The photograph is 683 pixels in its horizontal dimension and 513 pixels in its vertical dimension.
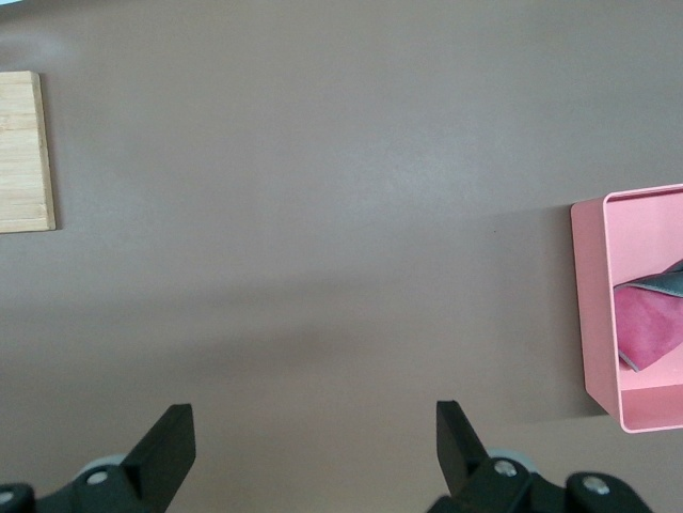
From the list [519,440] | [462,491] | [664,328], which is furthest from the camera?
[519,440]

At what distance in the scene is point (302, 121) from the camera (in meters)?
0.623

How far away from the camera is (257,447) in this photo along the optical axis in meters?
0.666

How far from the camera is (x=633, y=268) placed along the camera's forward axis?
62.6cm

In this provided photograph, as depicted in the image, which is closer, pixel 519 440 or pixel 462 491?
pixel 462 491

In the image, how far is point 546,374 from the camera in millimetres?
643

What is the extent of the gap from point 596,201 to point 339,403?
1.553ft

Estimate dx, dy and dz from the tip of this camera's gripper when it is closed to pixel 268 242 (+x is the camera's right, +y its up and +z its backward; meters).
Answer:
(-0.106, 0.085, -0.475)

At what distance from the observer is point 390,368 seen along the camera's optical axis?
2.129 ft

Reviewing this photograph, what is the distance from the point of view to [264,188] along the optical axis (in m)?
0.633

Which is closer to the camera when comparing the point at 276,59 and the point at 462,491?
the point at 462,491

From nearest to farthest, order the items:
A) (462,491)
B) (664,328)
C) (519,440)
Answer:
(462,491) → (664,328) → (519,440)

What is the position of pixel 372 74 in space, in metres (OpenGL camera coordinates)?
(0.043, 0.274, -0.614)

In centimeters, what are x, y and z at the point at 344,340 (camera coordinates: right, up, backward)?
(0.0, -12.9, -64.8)

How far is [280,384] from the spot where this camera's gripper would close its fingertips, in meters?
0.520

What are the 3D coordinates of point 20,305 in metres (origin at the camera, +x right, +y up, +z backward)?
(-0.521, -0.076, -0.659)

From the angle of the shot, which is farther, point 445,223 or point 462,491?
point 445,223

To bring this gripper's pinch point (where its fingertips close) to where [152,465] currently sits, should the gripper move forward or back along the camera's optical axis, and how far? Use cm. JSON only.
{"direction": "back", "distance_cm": 4.7}

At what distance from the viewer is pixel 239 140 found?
62.8 cm

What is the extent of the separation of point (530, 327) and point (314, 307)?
33.8 centimetres

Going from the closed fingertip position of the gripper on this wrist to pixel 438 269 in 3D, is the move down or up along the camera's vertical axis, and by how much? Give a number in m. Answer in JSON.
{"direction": "up", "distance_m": 0.042}

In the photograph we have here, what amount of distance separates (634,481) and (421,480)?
33.9cm

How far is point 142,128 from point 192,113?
82mm

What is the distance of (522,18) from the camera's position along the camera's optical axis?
60.0 cm

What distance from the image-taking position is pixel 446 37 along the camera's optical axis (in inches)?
23.85

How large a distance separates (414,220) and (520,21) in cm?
32.8

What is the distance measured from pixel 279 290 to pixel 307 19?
1.339 ft
